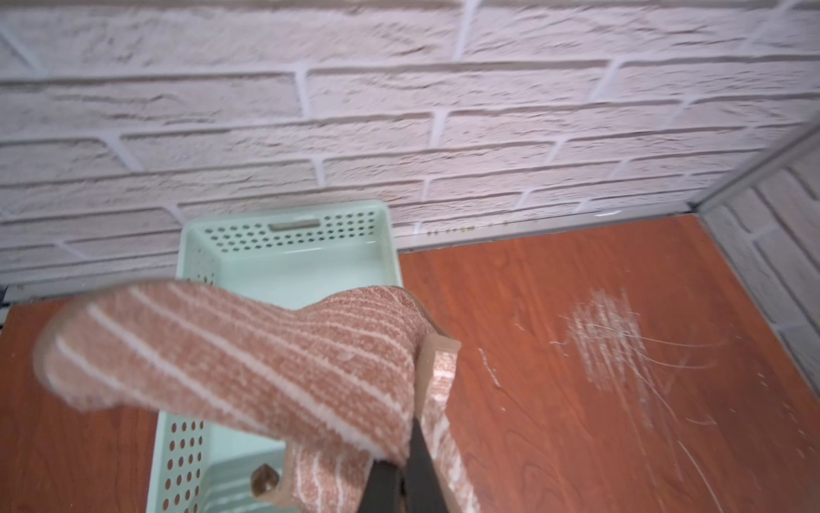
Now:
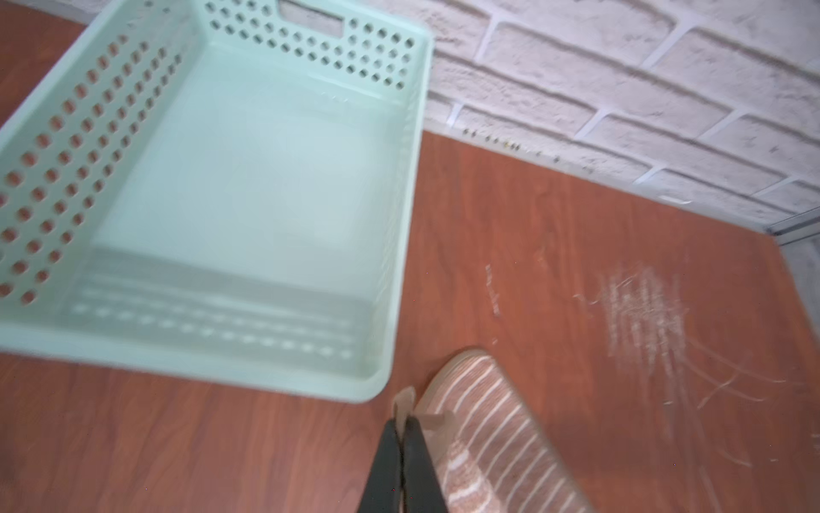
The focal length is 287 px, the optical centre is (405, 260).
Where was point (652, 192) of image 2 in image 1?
[587, 215]
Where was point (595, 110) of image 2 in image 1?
[521, 192]
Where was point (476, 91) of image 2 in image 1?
[429, 212]
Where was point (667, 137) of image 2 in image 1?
[582, 184]
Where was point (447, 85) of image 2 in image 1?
[405, 217]
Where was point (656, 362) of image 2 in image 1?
[625, 369]
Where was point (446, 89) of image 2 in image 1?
[405, 219]
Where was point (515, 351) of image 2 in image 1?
[520, 409]
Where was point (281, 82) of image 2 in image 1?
[283, 267]
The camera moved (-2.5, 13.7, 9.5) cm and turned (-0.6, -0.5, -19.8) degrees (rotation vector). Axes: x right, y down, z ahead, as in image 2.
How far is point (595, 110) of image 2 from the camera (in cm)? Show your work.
Same point in image 1: (521, 192)
Lens distortion: small, but non-square pixels can throw off triangulation
Depth by eye: about 35.9 cm
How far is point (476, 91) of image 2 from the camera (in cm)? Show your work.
Same point in image 1: (429, 212)
Lens distortion: small, but non-square pixels can throw off triangulation
Depth by eye: about 35.2 cm
